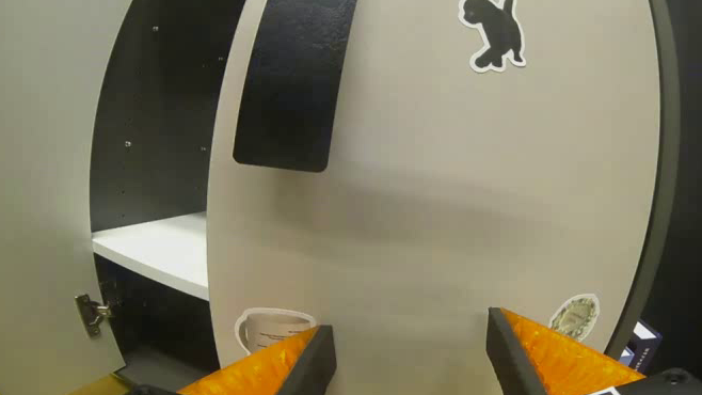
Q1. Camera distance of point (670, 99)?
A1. 12.8cm from the camera.

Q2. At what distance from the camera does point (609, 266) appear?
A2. It's roughly 14.7cm from the lens.

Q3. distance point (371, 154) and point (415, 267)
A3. Roughly 6.0cm in a straight line.

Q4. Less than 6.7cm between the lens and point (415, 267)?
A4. no

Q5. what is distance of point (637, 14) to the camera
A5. Point (637, 14) sits about 12.3cm away.

